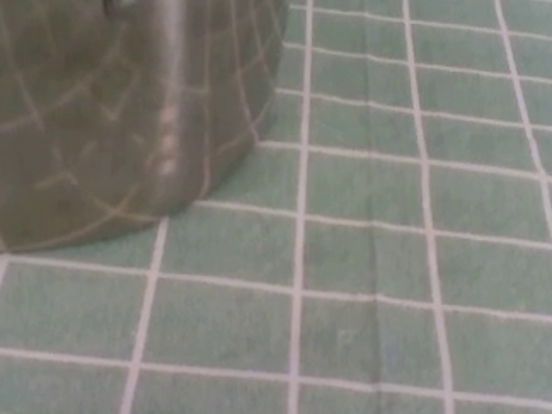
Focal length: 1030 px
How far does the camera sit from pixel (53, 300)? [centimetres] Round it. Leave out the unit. 35
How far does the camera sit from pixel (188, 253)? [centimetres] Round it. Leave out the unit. 37
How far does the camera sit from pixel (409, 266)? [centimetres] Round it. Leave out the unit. 38
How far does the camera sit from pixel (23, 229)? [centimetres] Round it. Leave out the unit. 35
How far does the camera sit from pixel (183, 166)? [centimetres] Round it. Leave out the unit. 38
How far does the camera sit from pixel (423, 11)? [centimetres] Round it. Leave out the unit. 54
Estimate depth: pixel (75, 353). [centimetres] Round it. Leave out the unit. 33
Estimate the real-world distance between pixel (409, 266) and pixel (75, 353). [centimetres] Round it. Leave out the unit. 13
